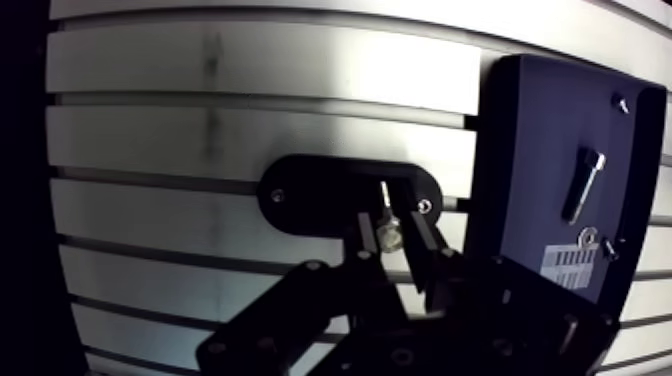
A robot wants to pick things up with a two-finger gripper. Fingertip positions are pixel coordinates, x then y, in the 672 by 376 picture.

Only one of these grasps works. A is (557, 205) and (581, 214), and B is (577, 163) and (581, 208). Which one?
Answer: A

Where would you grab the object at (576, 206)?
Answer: [[563, 178], [594, 194]]

